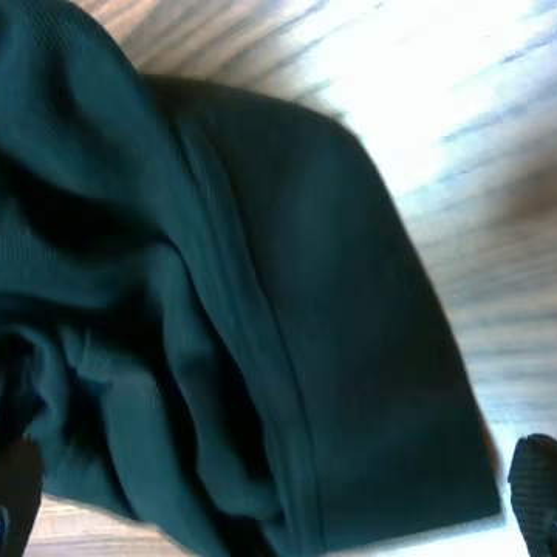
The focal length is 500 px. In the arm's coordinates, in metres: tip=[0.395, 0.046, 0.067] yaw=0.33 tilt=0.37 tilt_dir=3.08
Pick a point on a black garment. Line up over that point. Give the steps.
Black garment: pixel (251, 430)
Where the gripper would land: (348, 333)
Offset right in the picture ~ -0.027 m
Offset up in the picture ~ -0.033 m
Picture right, in the arm's axes = (cos(yaw), sin(yaw)) = (cos(0.33), sin(0.33)) = (0.946, 0.324)
Picture up, in the arm's axes = (-sin(yaw), cos(yaw)) = (-0.324, 0.946)
Move = offset right * picture right + offset up * picture up = -0.027 * (0.946, 0.324) + (-0.033) * (-0.324, 0.946) = (-0.015, -0.040) m
Target = tip + move = (0.395, 0.046) + (-0.015, -0.040) = (0.380, 0.006) m
Distance to move = sqrt((-0.015)**2 + (-0.040)**2) = 0.043 m
Lined up already (within 0.02 m)? 0.043 >= 0.02, so no
